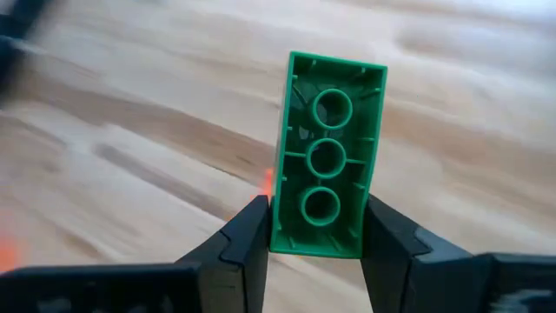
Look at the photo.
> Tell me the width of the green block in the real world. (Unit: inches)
approximately 1.3 inches
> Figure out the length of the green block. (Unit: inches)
approximately 2.6 inches
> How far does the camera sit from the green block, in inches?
approximately 4.1 inches
